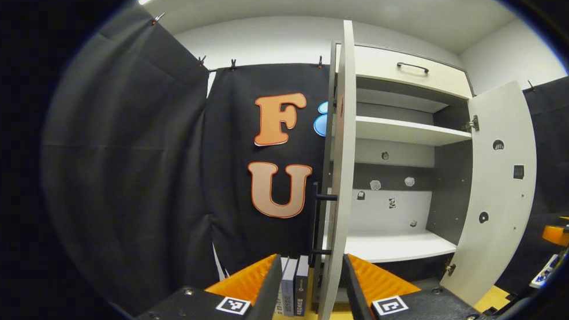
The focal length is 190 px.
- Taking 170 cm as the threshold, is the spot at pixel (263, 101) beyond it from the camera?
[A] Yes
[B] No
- B
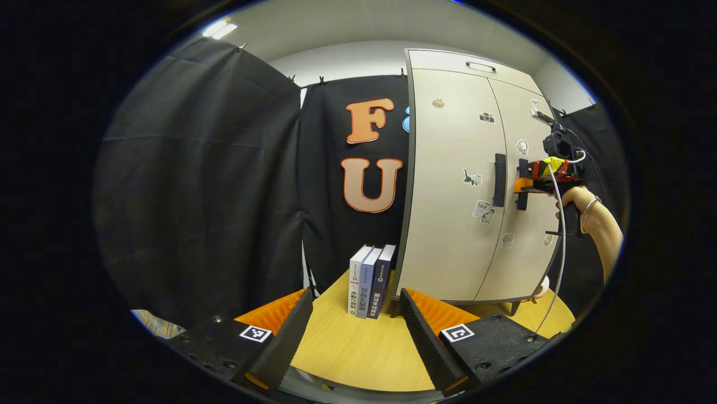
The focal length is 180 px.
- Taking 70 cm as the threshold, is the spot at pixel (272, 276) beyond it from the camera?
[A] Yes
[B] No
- A
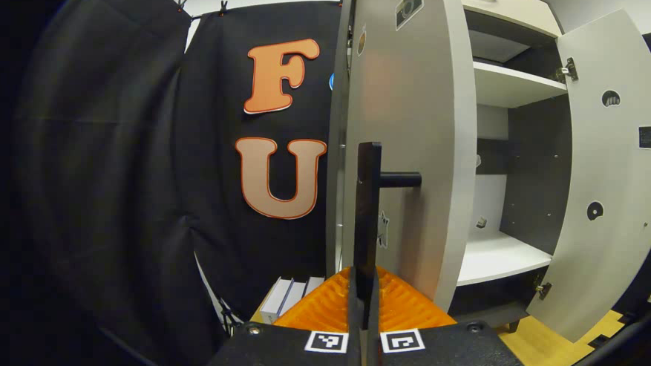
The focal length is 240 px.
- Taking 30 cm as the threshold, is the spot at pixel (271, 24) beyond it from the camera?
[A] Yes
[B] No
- A
